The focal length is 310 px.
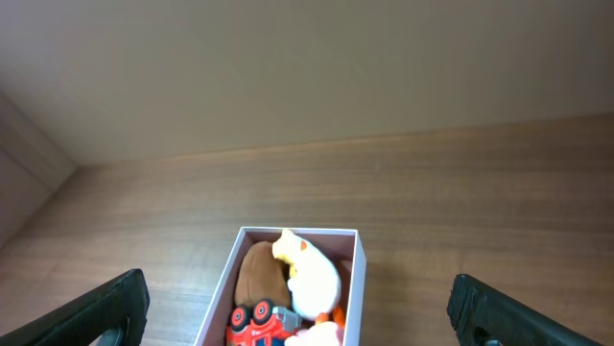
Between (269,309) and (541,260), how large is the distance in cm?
37.6

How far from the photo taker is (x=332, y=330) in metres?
0.364

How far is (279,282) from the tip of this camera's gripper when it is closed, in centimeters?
36.8

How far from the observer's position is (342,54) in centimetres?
58.9

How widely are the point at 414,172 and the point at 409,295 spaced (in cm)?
24.1

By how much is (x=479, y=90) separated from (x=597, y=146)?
0.681 feet

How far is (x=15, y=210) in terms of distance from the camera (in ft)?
2.871

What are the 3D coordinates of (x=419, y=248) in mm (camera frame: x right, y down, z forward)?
(181, 120, 486)

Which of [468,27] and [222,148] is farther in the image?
[222,148]

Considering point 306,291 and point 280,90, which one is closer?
point 306,291

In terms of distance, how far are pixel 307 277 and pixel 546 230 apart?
35.5 cm

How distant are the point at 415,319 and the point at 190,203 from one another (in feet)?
1.740

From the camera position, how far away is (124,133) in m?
0.879

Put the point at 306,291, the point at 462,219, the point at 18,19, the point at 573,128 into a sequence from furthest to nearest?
the point at 18,19, the point at 573,128, the point at 462,219, the point at 306,291

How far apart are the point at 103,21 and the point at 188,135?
0.308m

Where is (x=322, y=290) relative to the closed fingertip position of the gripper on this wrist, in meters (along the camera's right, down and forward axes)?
(0.025, 0.124, 0.321)

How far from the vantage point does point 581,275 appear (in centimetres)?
39.8

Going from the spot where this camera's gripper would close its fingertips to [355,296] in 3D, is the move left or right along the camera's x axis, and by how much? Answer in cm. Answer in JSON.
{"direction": "right", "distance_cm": 6.7}

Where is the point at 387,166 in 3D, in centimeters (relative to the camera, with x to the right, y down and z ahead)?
(16.7, -1.0, 62.6)

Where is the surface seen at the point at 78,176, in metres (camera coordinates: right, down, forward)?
(-0.714, 0.014, 0.974)

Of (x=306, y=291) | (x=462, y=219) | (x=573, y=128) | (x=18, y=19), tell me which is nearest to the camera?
(x=306, y=291)

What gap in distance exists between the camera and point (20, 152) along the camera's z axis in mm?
892

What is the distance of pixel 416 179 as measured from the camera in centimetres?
58.3

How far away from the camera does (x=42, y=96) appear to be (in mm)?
835

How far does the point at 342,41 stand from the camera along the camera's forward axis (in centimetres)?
57.2

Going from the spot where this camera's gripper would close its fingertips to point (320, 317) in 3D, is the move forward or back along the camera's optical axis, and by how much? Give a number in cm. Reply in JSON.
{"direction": "forward", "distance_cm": 30.8}
